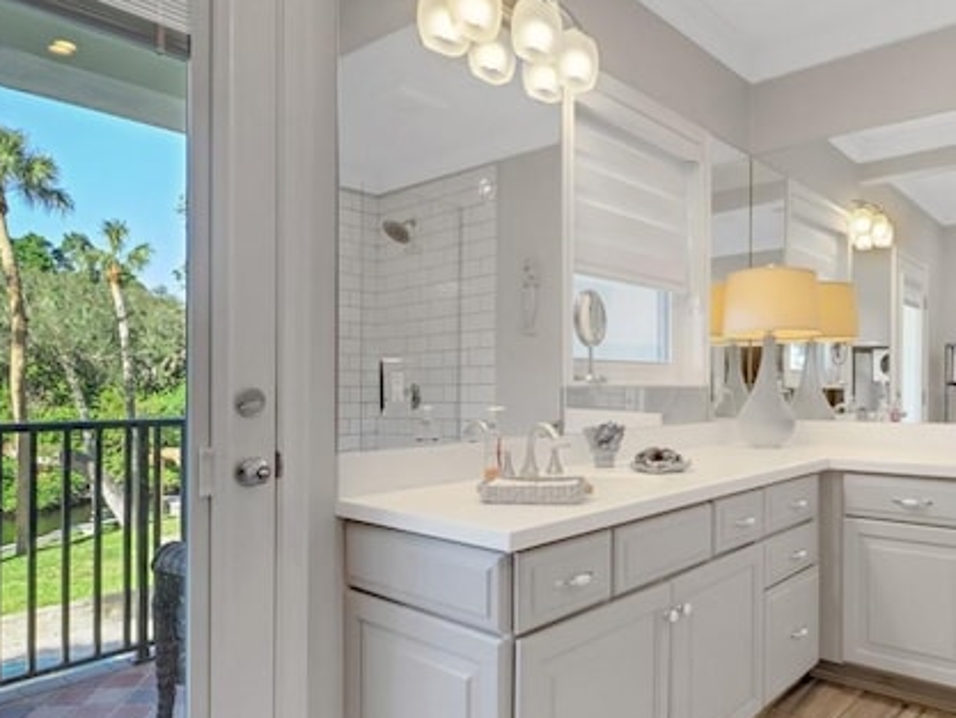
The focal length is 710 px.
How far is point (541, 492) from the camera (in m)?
1.594
